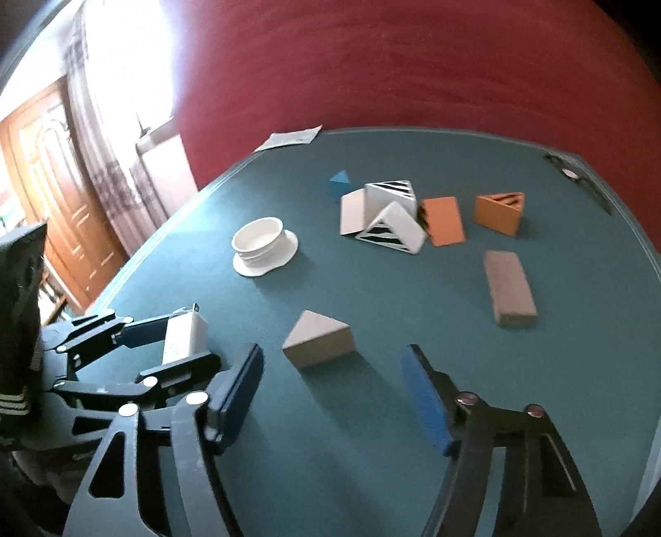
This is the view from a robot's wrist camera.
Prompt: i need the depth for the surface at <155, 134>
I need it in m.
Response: ~1.117 m.

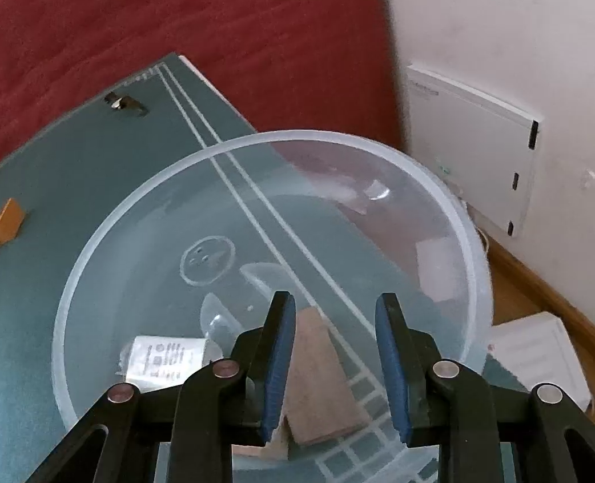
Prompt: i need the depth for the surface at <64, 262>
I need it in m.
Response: ~0.252 m.

